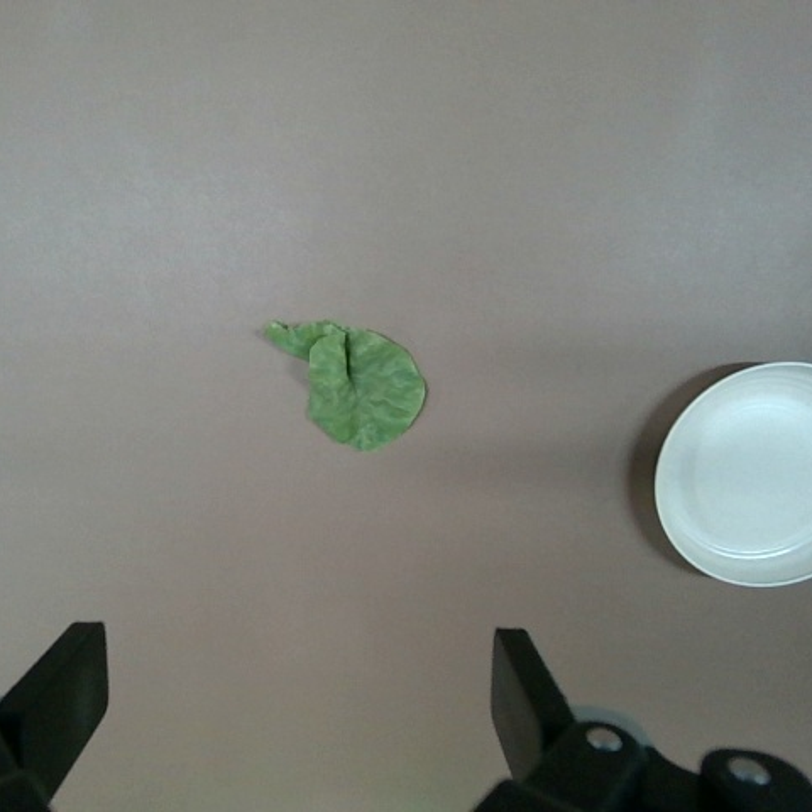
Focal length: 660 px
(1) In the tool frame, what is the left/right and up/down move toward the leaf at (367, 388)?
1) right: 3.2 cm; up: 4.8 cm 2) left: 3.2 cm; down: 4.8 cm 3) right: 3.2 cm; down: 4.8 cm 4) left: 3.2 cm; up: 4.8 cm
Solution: 1
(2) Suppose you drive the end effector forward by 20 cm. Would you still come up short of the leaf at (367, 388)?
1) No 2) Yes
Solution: 2
